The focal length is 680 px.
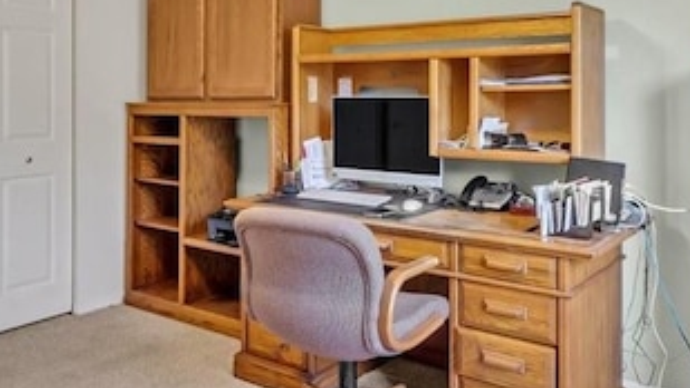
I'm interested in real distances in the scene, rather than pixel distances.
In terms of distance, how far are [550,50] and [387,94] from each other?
96 cm

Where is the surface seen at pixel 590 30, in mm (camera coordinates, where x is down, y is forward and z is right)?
(-624, 2493, 933)

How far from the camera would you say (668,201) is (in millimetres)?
2609

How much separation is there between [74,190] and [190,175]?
2.27 ft

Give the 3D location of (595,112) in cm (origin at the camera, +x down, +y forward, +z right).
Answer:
(-32, 260, 98)

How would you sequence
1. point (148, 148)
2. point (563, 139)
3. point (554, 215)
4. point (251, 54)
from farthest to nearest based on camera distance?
1. point (148, 148)
2. point (251, 54)
3. point (563, 139)
4. point (554, 215)

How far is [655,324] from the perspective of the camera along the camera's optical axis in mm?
2732

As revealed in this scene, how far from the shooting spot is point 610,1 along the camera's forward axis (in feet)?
8.67

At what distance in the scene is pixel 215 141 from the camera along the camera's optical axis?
3.93 meters

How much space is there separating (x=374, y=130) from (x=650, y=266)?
1.28 metres

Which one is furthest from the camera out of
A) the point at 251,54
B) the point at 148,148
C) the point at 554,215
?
the point at 148,148

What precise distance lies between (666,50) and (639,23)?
15cm

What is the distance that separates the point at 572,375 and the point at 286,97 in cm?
191

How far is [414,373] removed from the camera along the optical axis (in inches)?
124

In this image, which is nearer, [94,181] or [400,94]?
[400,94]

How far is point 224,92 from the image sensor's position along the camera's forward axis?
3.63 meters

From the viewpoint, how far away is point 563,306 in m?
2.18

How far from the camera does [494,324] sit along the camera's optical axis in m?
2.35

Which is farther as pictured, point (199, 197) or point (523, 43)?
point (199, 197)

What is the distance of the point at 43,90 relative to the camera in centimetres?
369

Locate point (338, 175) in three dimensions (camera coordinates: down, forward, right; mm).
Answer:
(-99, 3250, -30)

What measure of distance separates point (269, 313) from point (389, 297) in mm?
436

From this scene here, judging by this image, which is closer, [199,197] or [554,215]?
[554,215]
